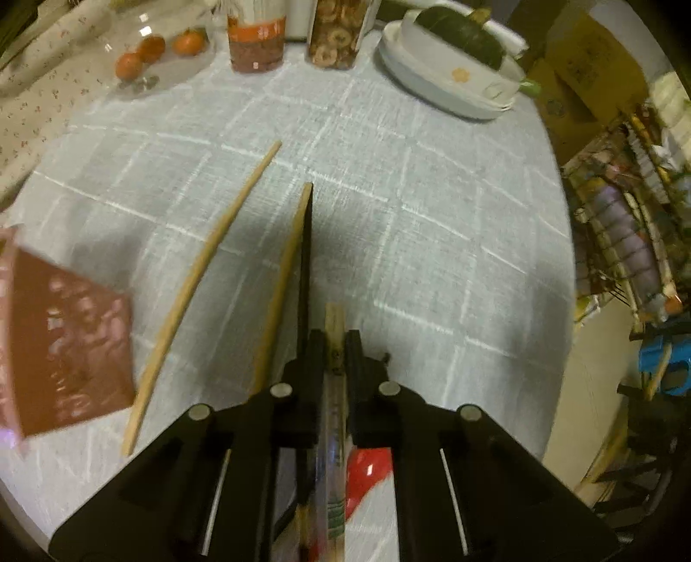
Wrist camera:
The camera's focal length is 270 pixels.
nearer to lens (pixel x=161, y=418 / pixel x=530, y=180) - Pixel x=161, y=418.
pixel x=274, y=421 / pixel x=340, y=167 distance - 6.4in.
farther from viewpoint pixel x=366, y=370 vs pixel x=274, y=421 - Pixel x=366, y=370.
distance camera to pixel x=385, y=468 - 4.5in.
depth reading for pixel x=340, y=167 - 7.0in.
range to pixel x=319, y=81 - 8.1in.
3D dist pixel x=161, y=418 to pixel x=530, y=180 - 14.9in.
